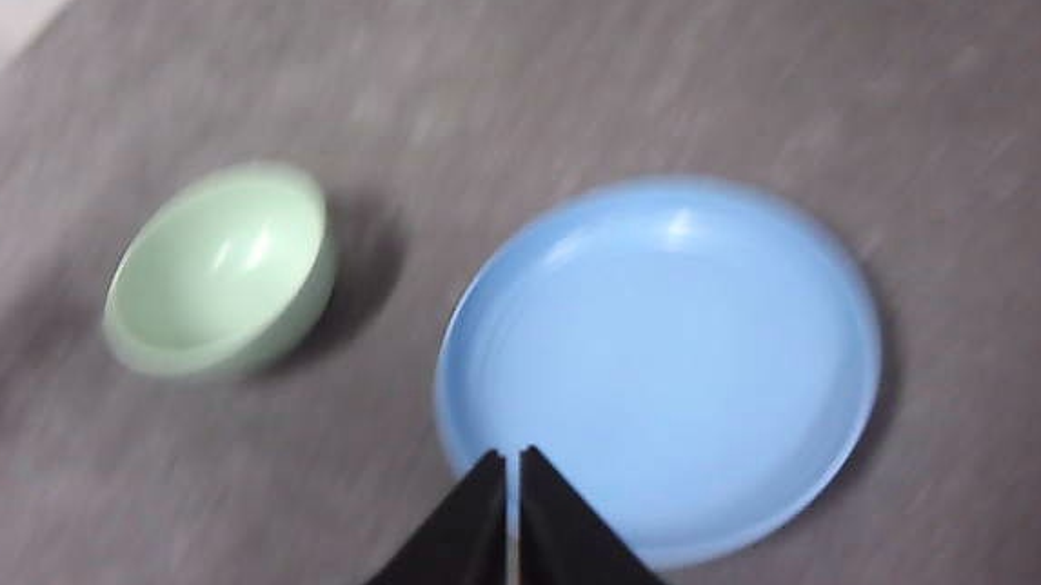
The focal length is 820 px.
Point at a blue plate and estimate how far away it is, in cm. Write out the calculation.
Pixel: (669, 335)
Edges: (471, 283), (855, 439)
Span in pixels = sqrt((855 - 471)**2 + (439 - 283)**2) = 414 px
True span ~ 20.0 cm
Depth = focal length * true span / span in pixels = 820 * 20.0 / 414 = 39.6 cm
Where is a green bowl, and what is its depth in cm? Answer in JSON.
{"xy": [222, 282], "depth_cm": 52.1}
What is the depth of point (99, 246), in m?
0.598
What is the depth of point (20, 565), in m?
0.453
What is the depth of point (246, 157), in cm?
60.3
